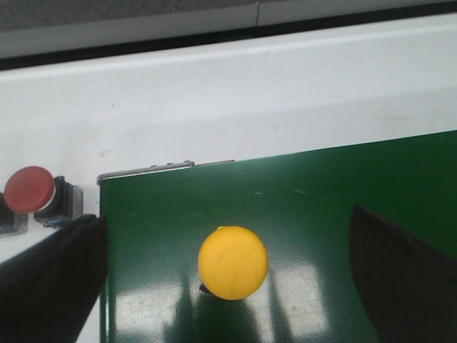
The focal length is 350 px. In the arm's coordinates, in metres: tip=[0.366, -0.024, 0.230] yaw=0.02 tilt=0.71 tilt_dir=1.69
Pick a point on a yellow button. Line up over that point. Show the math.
Yellow button: at (232, 257)
Going straight down, the gripper lands at: (233, 266)
Offset right in the image ≈ -0.001 m
Offset up in the image ≈ 0.004 m
Image right, in the arm's axes = (cos(yaw), sin(yaw)) = (cos(0.02), sin(0.02)) = (1.000, 0.020)
Image up, in the arm's axes = (-sin(yaw), cos(yaw)) = (-0.020, 1.000)
Move = offset right × image right + offset up × image up = -0.001 × (1.000, 0.020) + 0.004 × (-0.020, 1.000) = (-0.001, 0.004) m
Target = tip + move = (0.366, -0.024) + (-0.001, 0.004) = (0.365, -0.020) m
Distance to move = √((-0.001)² + 0.004²) = 0.004 m
Lined up before moving (within 0.02 m)? 0.004 < 0.02, so yes
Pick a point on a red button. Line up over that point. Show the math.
Red button: at (29, 189)
Going straight down, the gripper lands at: (233, 266)
Offset right in the image ≈ -0.162 m
Offset up in the image ≈ 0.059 m
Image right, in the arm's axes = (cos(yaw), sin(yaw)) = (cos(0.02), sin(0.02)) = (1.000, 0.020)
Image up, in the arm's axes = (-sin(yaw), cos(yaw)) = (-0.020, 1.000)
Move = offset right × image right + offset up × image up = -0.162 × (1.000, 0.020) + 0.059 × (-0.020, 1.000) = (-0.163, 0.056) m
Target = tip + move = (0.366, -0.024) + (-0.163, 0.056) = (0.203, 0.032) m
Distance to move = √((-0.163)² + 0.056²) = 0.172 m
Lined up before moving (within 0.02 m)? 0.172 ≥ 0.02, so no
